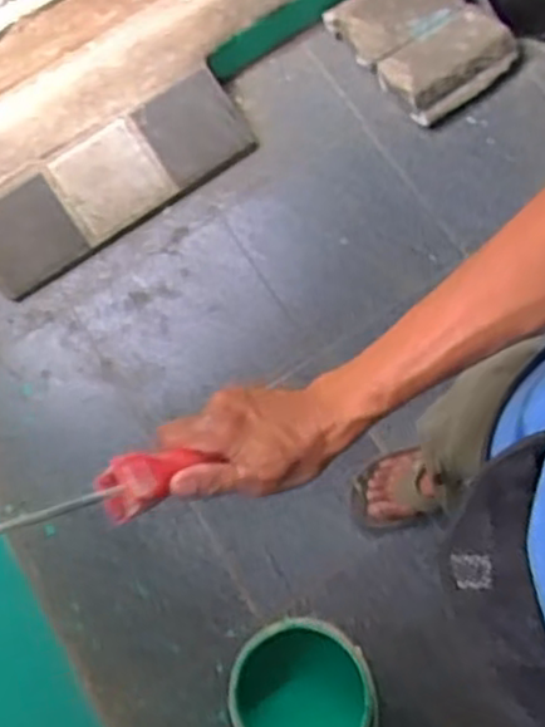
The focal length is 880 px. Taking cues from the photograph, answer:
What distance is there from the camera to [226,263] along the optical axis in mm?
1522

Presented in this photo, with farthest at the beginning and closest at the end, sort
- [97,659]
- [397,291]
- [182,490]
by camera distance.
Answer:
[397,291] → [97,659] → [182,490]

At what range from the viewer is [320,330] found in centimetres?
148.4

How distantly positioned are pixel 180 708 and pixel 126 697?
0.083m

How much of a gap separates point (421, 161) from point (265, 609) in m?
0.811

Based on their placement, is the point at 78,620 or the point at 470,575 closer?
the point at 470,575

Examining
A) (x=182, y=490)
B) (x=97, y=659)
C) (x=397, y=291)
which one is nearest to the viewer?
(x=182, y=490)

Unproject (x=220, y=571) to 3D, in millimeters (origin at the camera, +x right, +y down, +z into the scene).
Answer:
(-82, 326, 1399)

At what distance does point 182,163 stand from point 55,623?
783 mm

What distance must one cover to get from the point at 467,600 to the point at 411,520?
0.828 meters

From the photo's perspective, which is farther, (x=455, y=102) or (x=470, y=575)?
(x=455, y=102)

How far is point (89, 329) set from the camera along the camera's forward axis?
1.513 metres

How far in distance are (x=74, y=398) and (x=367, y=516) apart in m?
0.523

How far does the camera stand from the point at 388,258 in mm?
1522

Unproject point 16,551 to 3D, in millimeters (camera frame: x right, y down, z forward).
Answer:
(-401, 294, 1390)

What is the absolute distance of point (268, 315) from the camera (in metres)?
1.501

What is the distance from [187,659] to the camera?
137.6 centimetres

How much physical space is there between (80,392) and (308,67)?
72.4 centimetres

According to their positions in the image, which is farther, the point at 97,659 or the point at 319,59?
the point at 319,59

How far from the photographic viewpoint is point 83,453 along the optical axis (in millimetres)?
1463

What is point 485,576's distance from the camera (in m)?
0.563

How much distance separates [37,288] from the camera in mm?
1515

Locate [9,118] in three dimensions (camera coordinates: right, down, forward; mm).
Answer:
(-458, -426, 1505)
